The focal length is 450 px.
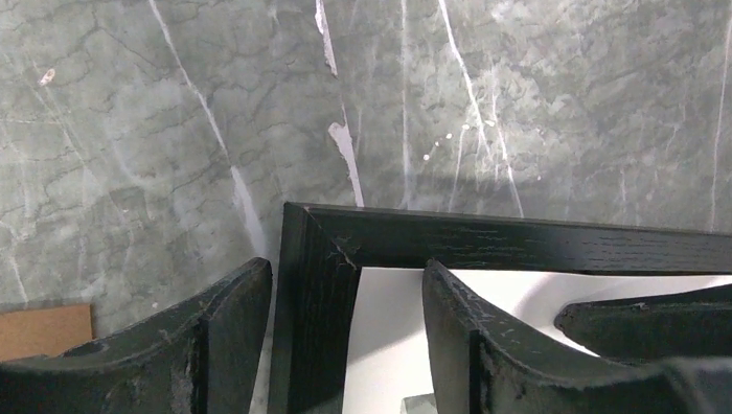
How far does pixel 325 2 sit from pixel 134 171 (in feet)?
0.275

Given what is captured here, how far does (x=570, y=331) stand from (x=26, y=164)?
0.194 m

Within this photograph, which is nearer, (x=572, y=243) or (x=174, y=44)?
(x=174, y=44)

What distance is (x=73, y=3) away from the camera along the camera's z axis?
0.125 metres

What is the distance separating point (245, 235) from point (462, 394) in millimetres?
93

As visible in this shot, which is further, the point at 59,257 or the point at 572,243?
the point at 572,243

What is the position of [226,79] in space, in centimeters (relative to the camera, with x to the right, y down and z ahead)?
(-4.4, -4.0, 14.4)

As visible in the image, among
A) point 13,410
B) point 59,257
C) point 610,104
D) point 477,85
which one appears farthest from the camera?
point 610,104

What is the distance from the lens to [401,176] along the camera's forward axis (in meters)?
0.172

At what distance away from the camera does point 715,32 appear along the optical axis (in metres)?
0.241

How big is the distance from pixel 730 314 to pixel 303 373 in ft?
0.449

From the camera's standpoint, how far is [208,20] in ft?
0.459

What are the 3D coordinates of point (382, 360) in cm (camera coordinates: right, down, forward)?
(0.6, 5.2, 15.2)

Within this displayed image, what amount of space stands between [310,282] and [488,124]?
0.102m

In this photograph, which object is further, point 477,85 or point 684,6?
point 684,6

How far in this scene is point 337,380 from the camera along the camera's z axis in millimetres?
140

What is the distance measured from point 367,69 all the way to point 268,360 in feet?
0.356

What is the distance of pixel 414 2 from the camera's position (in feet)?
0.551

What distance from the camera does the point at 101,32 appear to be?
0.422 ft

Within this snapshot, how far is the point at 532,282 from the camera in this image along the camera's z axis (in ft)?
0.561

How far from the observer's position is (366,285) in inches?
5.67

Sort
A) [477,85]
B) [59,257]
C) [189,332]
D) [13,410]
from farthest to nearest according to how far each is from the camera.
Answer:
[477,85]
[59,257]
[189,332]
[13,410]

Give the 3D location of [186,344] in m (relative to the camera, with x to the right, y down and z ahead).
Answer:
(-0.032, 0.024, 0.079)
